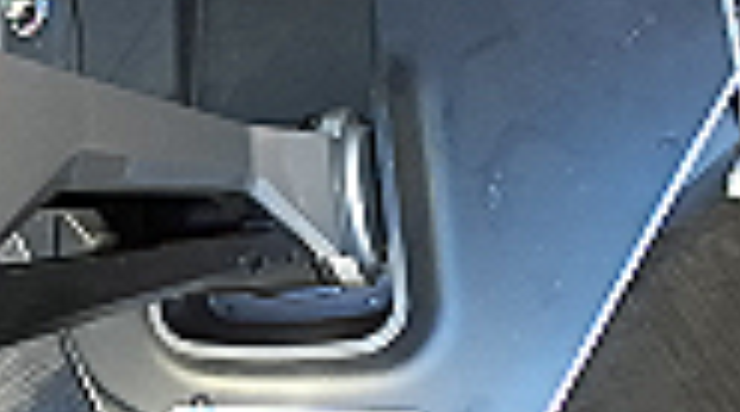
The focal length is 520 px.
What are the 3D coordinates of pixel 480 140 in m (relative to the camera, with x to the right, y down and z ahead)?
(0.079, -0.047, 0.392)

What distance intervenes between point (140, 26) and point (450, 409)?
432mm

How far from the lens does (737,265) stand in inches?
24.36

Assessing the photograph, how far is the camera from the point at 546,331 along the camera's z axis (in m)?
0.369

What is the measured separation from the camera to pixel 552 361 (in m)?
0.368

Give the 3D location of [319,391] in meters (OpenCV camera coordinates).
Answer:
(-0.039, 0.142, 0.395)

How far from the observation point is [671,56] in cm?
37.5

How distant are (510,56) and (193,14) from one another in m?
0.294

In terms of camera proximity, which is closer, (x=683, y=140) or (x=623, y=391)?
(x=683, y=140)

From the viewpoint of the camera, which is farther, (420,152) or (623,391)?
(623,391)

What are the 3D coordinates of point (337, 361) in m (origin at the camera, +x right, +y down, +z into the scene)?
(-0.025, 0.117, 0.392)

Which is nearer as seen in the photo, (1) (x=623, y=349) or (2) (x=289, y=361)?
(2) (x=289, y=361)

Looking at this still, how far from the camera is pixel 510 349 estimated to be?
14.64 inches

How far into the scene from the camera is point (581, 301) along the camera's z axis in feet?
1.205

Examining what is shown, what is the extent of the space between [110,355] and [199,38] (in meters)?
0.304

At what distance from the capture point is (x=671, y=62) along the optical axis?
1.230 ft

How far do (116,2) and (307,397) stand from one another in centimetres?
41.2

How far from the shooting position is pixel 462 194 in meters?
0.389

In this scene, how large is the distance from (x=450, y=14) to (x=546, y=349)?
0.828ft

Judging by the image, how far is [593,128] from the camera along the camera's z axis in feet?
1.242

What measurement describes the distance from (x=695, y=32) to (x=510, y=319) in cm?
22.6
